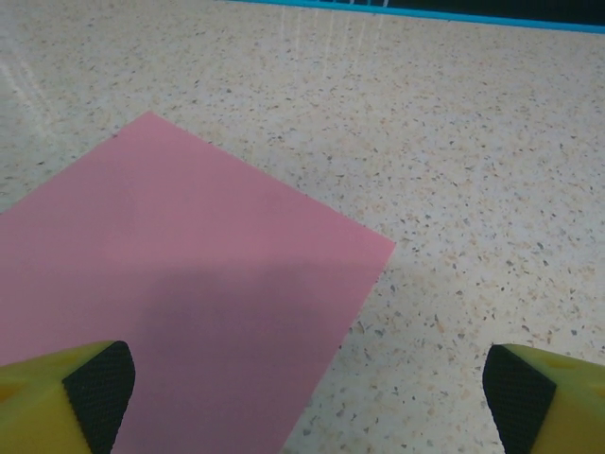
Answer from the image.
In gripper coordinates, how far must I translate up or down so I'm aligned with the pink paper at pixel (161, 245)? 2.5 centimeters down
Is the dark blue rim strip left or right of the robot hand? right
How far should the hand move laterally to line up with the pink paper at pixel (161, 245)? 7.8 centimeters to the left
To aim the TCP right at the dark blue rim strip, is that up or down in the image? up
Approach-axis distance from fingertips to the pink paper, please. approx. 10.0 centimeters
